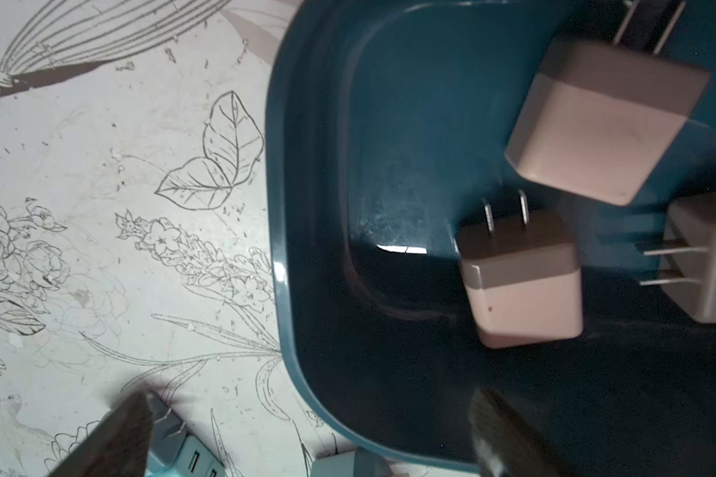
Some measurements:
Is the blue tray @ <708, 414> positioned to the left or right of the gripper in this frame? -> right
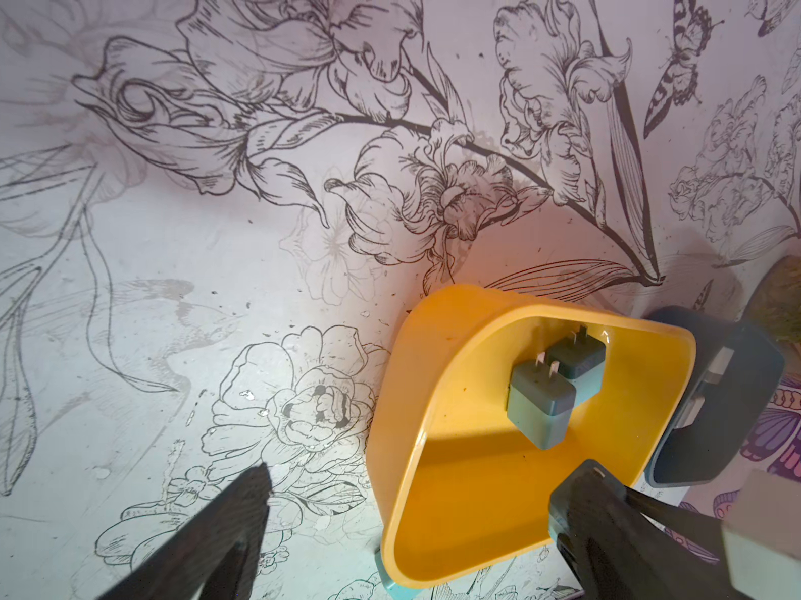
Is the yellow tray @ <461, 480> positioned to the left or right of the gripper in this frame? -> right
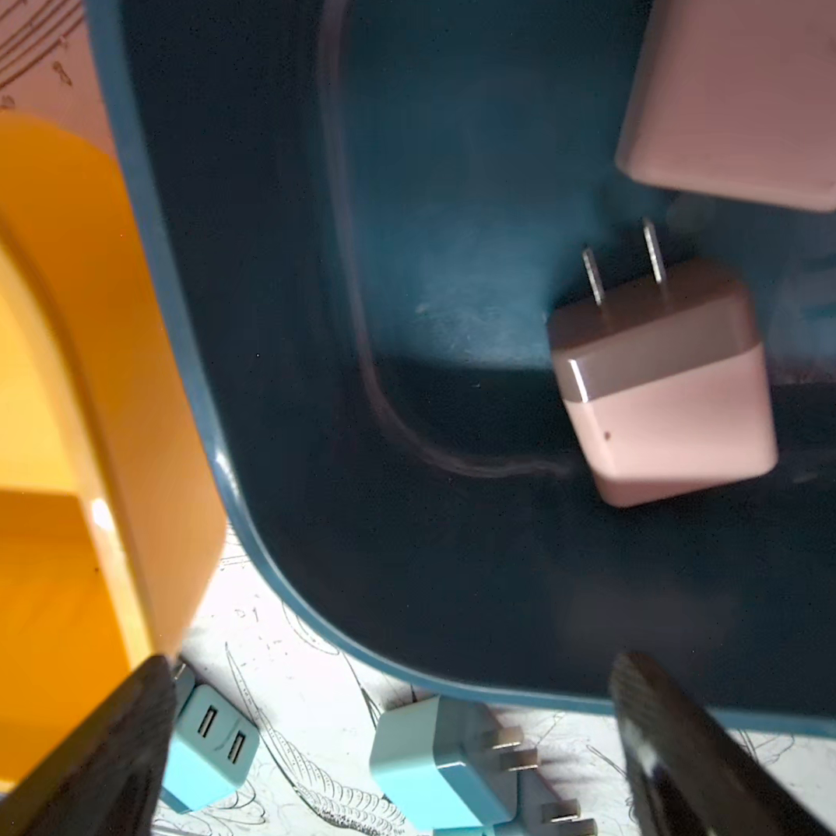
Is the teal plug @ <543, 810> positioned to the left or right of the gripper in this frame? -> right
